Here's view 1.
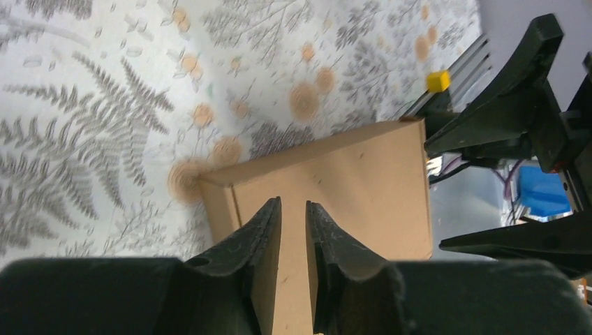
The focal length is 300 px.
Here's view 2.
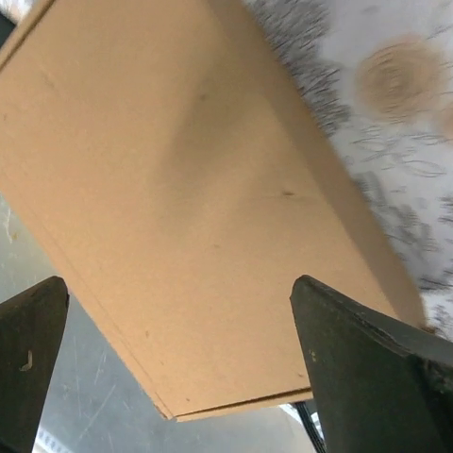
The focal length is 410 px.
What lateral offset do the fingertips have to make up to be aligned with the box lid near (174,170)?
0.3 centimetres to the left
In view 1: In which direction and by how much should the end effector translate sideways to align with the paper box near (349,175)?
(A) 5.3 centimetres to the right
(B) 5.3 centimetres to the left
A
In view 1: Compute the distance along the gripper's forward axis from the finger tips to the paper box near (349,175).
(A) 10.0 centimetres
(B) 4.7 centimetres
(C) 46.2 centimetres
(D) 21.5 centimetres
A
